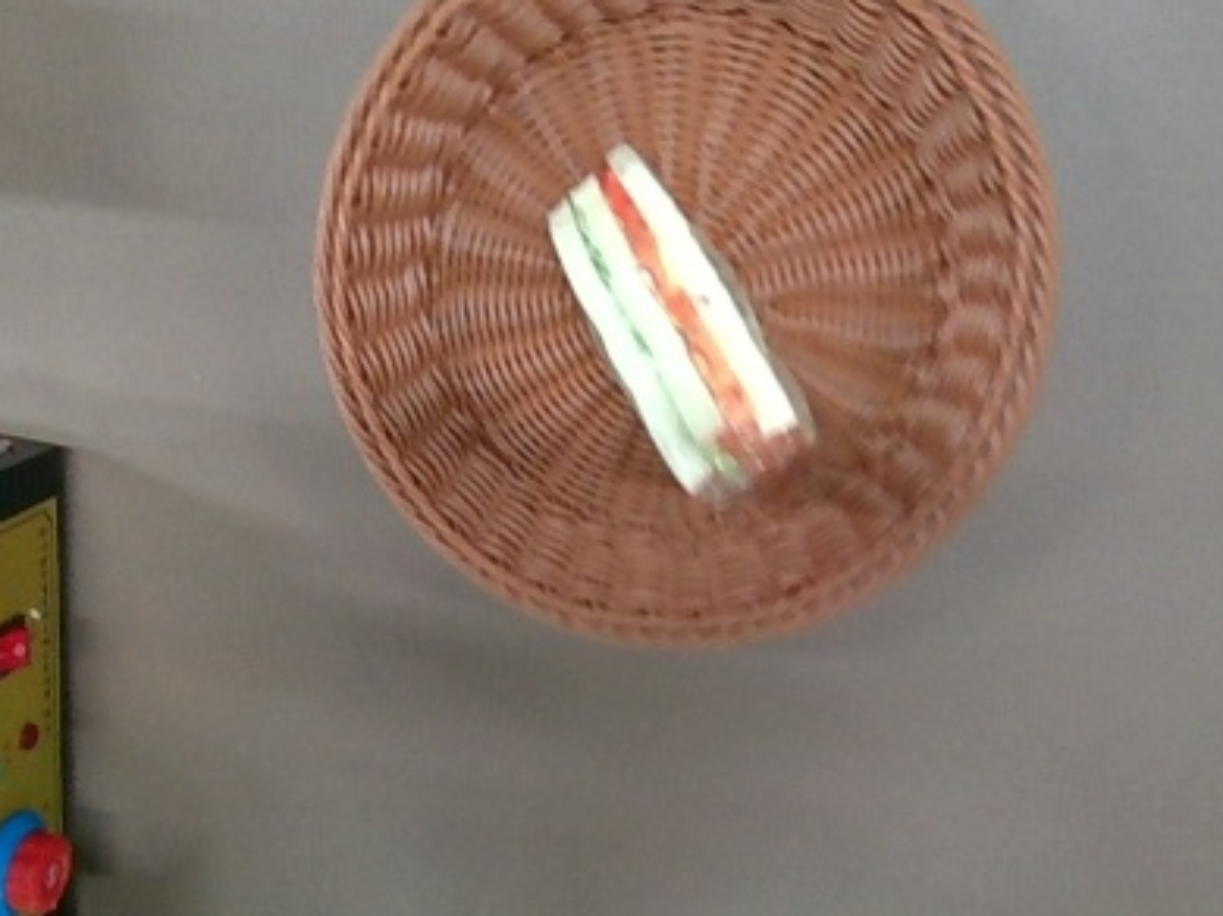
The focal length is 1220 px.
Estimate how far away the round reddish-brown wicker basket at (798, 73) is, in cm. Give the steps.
True size ≈ 28.9 cm
Edge pixels: (318, 260), (1055, 260)
Size in pixels = 1055 − 318 = 737 px
Distance = focal length × true size ÷ size in pixels = 1220 × 28.9 ÷ 737 = 47.8 cm
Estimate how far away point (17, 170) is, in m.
0.550
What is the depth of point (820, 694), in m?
0.596
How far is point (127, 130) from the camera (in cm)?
53.7
